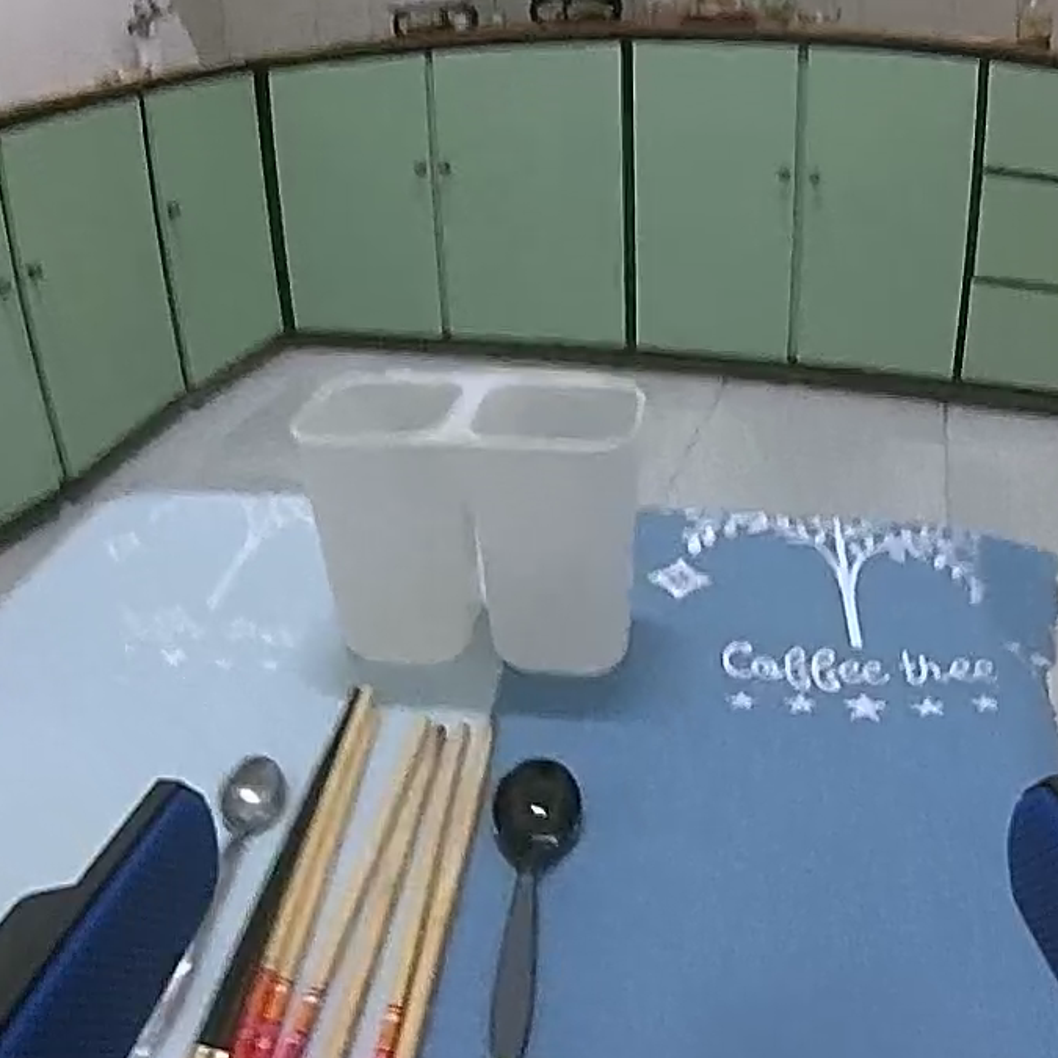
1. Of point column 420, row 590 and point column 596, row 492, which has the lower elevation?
Point column 420, row 590 is lower.
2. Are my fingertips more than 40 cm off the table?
No.
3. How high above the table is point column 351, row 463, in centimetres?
Its height is 10.9 cm.
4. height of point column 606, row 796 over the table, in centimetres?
It's 0.0 cm up.
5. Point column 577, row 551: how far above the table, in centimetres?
It's 6.8 cm up.
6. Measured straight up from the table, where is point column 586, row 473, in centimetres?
Its height is 10.7 cm.
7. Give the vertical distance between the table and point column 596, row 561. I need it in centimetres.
It's 6.1 cm up.
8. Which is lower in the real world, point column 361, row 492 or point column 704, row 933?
It's point column 704, row 933.
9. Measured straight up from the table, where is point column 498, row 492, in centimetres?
Its height is 9.5 cm.
